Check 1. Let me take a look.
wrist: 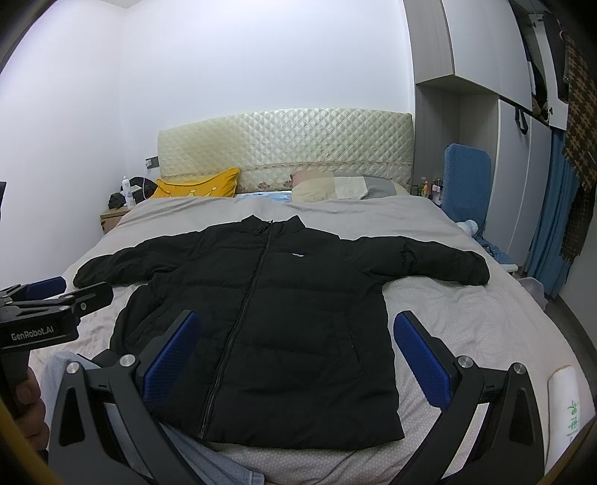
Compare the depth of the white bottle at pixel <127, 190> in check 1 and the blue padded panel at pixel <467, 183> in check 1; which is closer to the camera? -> the blue padded panel
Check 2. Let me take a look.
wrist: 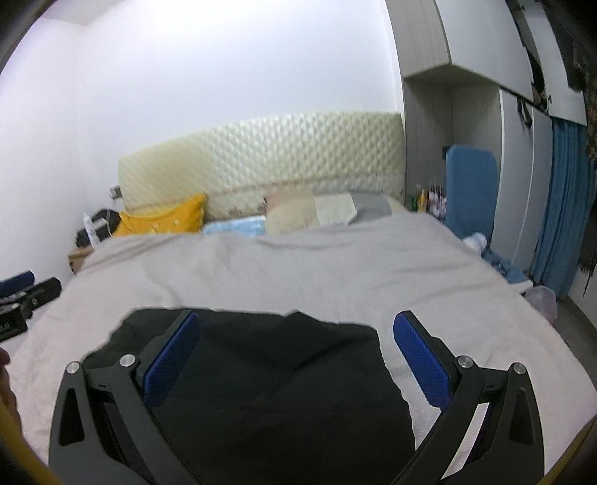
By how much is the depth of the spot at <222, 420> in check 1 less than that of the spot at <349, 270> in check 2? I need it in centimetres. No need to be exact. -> 40 cm
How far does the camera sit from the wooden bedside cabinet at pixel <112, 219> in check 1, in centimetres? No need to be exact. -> 124 cm
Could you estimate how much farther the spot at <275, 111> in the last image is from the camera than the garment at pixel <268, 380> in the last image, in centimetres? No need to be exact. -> 84 cm
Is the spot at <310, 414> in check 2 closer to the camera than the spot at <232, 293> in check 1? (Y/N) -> Y
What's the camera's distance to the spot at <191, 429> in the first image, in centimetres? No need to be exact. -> 21 cm
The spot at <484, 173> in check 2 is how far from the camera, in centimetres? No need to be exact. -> 74 cm
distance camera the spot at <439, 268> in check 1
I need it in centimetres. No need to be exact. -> 49 cm
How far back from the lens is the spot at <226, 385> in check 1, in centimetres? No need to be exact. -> 28 cm
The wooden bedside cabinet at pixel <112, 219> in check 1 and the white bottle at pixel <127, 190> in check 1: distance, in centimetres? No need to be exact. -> 27 cm
